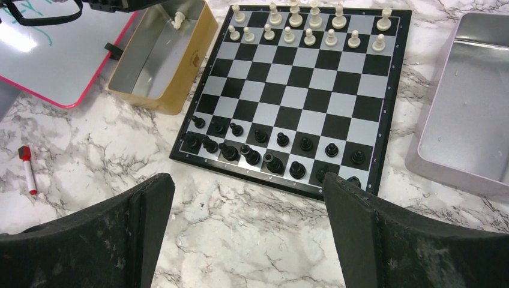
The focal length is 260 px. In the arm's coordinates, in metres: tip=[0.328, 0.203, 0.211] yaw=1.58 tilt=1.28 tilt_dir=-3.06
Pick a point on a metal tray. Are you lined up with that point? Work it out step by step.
Metal tray: at (458, 151)
Going straight down, the gripper lands at: (293, 218)
Gap right in the picture ~ 0.196 m
Gap up in the picture ~ 0.066 m
Picture right, in the arm's axes = (cos(yaw), sin(yaw)) = (cos(1.58), sin(1.58)) = (-0.009, 1.000)
Picture up, in the arm's axes = (-sin(yaw), cos(yaw)) = (-1.000, -0.009)
Move = gap right * picture right + gap up * picture up = 0.196 * (-0.009, 1.000) + 0.066 * (-1.000, -0.009) = (-0.068, 0.195) m
Goal = tip + move = (0.328, 0.203) + (-0.068, 0.195) = (0.260, 0.398) m
Distance to move = sqrt((-0.068)**2 + 0.195**2) = 0.207 m
Lined up (within 0.02 m)? 0.207 >= 0.02, so no
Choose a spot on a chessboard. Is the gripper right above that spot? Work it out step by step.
Chessboard: at (289, 116)
Going straight down, the gripper lands at: (293, 218)
Gap right in the picture ~ 0.005 m
Gap up in the picture ~ 0.131 m
Picture right, in the arm's axes = (cos(yaw), sin(yaw)) = (cos(1.58), sin(1.58)) = (-0.009, 1.000)
Picture up, in the arm's axes = (-sin(yaw), cos(yaw)) = (-1.000, -0.009)
Move = gap right * picture right + gap up * picture up = 0.005 * (-0.009, 1.000) + 0.131 * (-1.000, -0.009) = (-0.131, 0.004) m
Goal = tip + move = (0.328, 0.203) + (-0.131, 0.004) = (0.197, 0.207) m
Distance to move = sqrt((-0.131)**2 + 0.004**2) = 0.131 m
Lined up (within 0.02 m)? 0.131 >= 0.02, so no
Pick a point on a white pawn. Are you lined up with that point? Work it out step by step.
White pawn: at (354, 41)
Going straight down, the gripper lands at: (293, 218)
Gap right in the picture ~ 0.103 m
Gap up in the picture ~ 0.226 m
Picture right, in the arm's axes = (cos(yaw), sin(yaw)) = (cos(1.58), sin(1.58)) = (-0.009, 1.000)
Picture up, in the arm's axes = (-sin(yaw), cos(yaw)) = (-1.000, -0.009)
Move = gap right * picture right + gap up * picture up = 0.103 * (-0.009, 1.000) + 0.226 * (-1.000, -0.009) = (-0.227, 0.101) m
Goal = tip + move = (0.328, 0.203) + (-0.227, 0.101) = (0.101, 0.304) m
Distance to move = sqrt((-0.227)**2 + 0.101**2) = 0.248 m
Lined up (within 0.02 m)? 0.248 >= 0.02, so no
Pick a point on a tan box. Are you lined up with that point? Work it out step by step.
Tan box: at (161, 59)
Going straight down, the gripper lands at: (293, 218)
Gap right in the picture ~ -0.219 m
Gap up in the picture ~ 0.287 m
Picture right, in the arm's axes = (cos(yaw), sin(yaw)) = (cos(1.58), sin(1.58)) = (-0.009, 1.000)
Picture up, in the arm's axes = (-sin(yaw), cos(yaw)) = (-1.000, -0.009)
Move = gap right * picture right + gap up * picture up = -0.219 * (-0.009, 1.000) + 0.287 * (-1.000, -0.009) = (-0.285, -0.222) m
Goal = tip + move = (0.328, 0.203) + (-0.285, -0.222) = (0.043, -0.019) m
Distance to move = sqrt((-0.285)**2 + (-0.222)**2) = 0.361 m
Lined up (within 0.02 m)? 0.361 >= 0.02, so no
